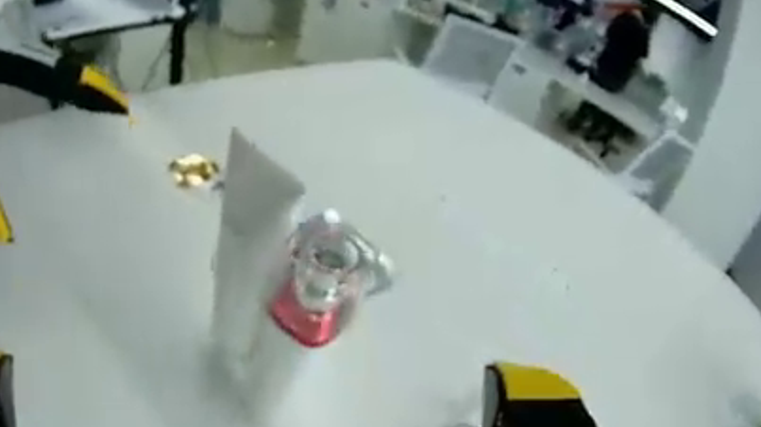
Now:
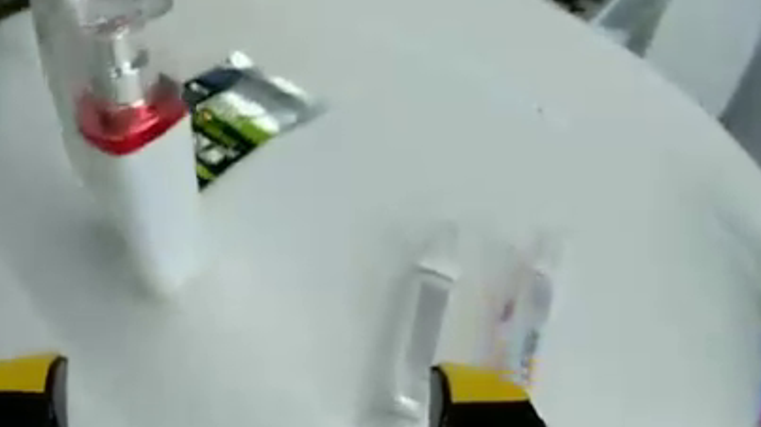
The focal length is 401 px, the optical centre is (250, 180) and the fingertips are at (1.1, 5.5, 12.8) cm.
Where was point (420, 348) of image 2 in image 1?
out of view
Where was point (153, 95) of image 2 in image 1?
[337, 307]
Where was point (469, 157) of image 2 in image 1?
[505, 331]
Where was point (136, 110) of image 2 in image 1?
[325, 317]
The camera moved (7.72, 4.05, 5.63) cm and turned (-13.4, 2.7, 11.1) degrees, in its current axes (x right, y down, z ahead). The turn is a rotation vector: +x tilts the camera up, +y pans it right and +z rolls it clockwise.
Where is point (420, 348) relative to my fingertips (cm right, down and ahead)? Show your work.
In image 1: out of view, so can't triangulate
Depth by eye ≈ 20.1 cm
Right of the camera ≈ 9.8 cm
Down from the camera ≈ 9.7 cm
From the fingertips = (right, down, depth) - fingertips = (9.8, 9.7, 20.1) - (1.1, 5.5, 12.8) = (8.7, 4.2, 7.3) cm
Would the fingertips close on that exact spot? no
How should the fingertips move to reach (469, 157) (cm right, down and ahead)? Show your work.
In image 1: (505, 331)
Lens distortion: too large to triangulate
Depth by eye ≈ 31.1 cm
Right of the camera ≈ 19.0 cm
Down from the camera ≈ -2.0 cm
From the fingertips = (right, down, depth) - fingertips = (19.0, -2.0, 31.1) - (1.1, 5.5, 12.8) = (17.9, -7.5, 18.3) cm
Would the fingertips close on that exact spot? no
